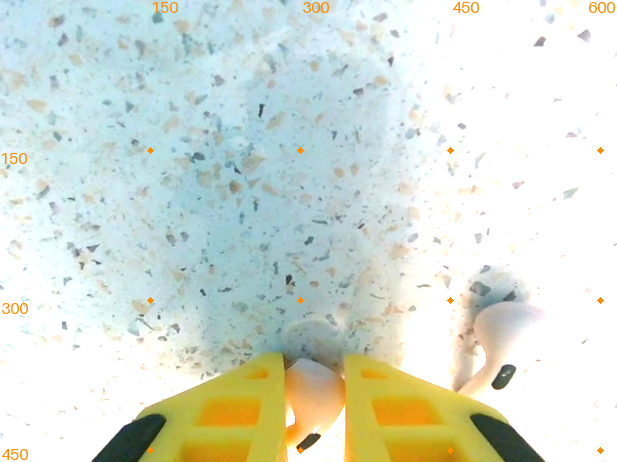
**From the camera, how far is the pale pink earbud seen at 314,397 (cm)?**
Approx. 8.3 centimetres.

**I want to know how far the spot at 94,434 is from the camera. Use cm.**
Approx. 10.2 centimetres.

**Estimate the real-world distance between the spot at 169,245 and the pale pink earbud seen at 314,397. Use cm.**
Approx. 4.7 centimetres.

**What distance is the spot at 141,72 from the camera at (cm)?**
Approx. 7.5 centimetres.

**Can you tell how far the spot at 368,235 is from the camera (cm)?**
Approx. 8.5 centimetres.

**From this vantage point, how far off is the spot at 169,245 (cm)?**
Approx. 8.6 centimetres.

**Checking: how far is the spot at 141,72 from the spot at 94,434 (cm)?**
Approx. 9.4 centimetres.

